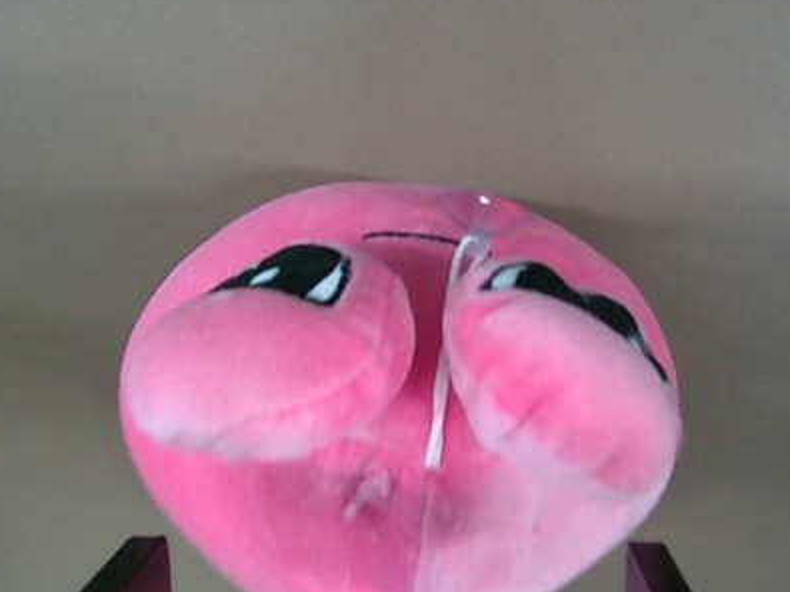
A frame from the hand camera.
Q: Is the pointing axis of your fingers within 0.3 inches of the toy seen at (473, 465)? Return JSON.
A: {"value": false}
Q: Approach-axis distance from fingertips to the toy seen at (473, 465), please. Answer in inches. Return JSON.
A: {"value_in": 1.0}
